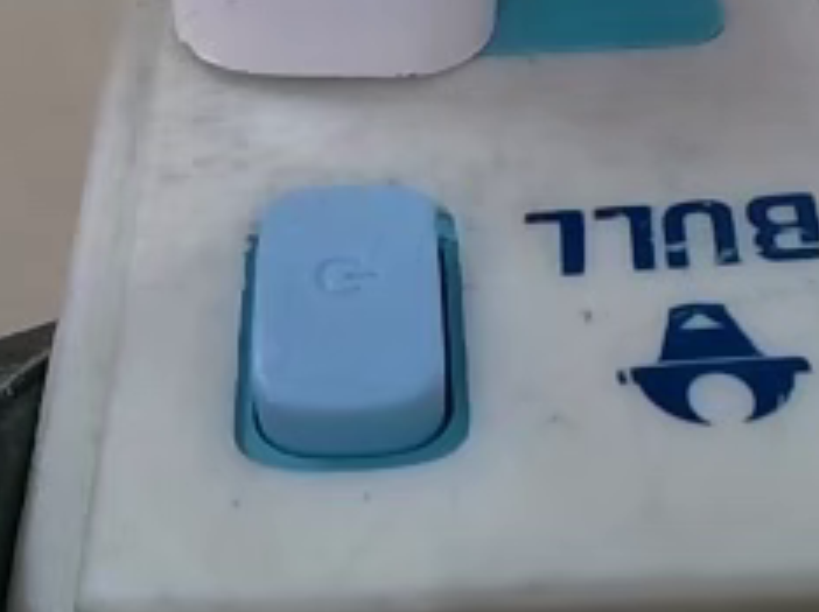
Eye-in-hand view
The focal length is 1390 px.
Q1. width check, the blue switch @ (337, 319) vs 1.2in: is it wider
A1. no

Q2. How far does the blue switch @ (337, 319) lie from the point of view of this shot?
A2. approximately 0.076m

